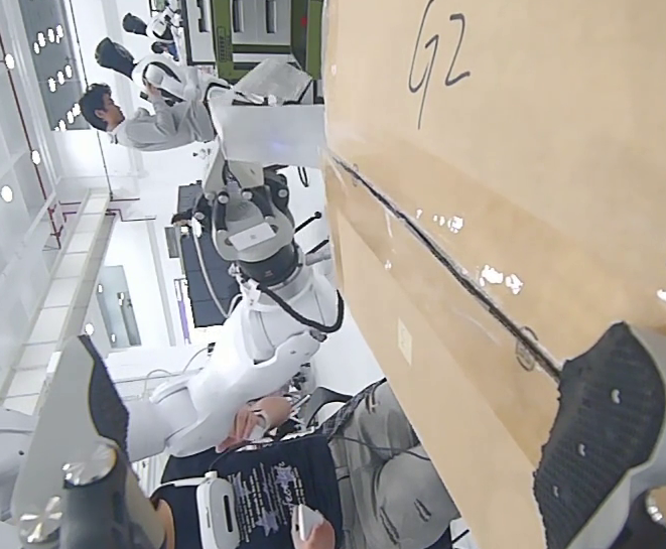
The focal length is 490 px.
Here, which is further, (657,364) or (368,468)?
(368,468)

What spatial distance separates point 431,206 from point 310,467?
40.25 inches

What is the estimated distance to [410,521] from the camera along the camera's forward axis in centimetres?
96.8

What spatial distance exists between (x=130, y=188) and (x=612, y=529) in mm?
6835

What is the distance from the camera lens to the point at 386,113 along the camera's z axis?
0.725 ft

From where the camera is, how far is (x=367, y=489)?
3.431ft

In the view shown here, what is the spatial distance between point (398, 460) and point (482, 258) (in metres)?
0.955

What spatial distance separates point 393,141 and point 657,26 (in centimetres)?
13.6

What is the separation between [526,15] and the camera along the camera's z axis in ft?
0.396

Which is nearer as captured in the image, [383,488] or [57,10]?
[383,488]

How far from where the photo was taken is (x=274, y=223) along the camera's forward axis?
430mm

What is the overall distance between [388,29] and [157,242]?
251.91 inches

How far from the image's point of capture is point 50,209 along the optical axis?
636.5cm

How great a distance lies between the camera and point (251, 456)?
3.506 ft

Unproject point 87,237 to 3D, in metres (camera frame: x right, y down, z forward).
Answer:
(-3.148, -0.455, 6.214)

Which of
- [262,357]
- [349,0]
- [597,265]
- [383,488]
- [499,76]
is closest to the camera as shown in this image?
[597,265]

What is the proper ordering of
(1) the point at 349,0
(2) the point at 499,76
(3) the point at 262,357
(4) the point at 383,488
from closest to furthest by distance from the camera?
(2) the point at 499,76, (1) the point at 349,0, (3) the point at 262,357, (4) the point at 383,488

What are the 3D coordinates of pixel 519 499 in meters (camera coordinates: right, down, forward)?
(0.062, 0.076, 0.153)

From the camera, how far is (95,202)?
21.062ft

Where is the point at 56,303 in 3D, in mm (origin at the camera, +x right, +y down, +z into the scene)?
(-3338, 363, 5806)

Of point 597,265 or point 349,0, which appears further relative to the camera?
point 349,0

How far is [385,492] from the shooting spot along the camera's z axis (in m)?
0.999

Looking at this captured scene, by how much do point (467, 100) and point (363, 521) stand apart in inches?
42.51
